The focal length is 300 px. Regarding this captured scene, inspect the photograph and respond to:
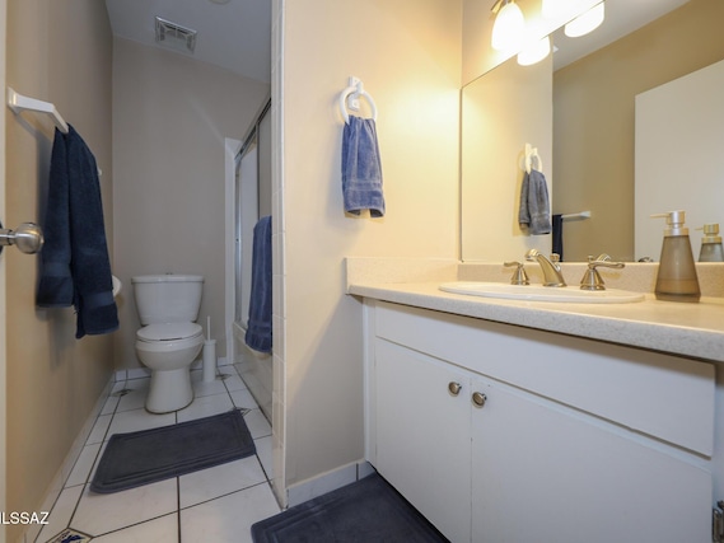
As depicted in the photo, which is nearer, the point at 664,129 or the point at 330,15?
the point at 664,129

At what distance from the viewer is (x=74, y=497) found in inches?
40.4

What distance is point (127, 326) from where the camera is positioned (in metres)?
2.09

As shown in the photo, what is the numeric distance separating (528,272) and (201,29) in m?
2.66

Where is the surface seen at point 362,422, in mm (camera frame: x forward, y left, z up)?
(1186, 6, -608)

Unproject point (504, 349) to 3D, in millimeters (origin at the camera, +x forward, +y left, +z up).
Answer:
(695, -321, -177)

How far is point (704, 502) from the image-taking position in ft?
1.50

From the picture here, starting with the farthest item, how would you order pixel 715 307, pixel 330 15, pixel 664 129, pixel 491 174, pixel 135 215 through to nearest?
pixel 135 215 > pixel 491 174 > pixel 330 15 > pixel 664 129 > pixel 715 307

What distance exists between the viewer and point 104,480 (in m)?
1.11

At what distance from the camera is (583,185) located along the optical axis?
108cm

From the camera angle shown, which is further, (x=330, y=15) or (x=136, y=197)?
(x=136, y=197)

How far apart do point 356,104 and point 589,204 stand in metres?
0.89

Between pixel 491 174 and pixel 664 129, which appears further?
pixel 491 174

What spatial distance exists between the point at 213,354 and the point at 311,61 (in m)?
1.99

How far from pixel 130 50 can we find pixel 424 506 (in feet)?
10.8

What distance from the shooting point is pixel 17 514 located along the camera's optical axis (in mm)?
763

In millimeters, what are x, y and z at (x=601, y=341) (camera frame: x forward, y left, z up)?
(547, -417, -123)

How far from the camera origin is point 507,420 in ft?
2.26

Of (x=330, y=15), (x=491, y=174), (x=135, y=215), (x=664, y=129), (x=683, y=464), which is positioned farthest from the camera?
(x=135, y=215)

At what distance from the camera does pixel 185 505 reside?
1034mm

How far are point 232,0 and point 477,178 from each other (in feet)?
6.36

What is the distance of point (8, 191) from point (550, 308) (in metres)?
1.40

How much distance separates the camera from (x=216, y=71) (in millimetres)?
2420
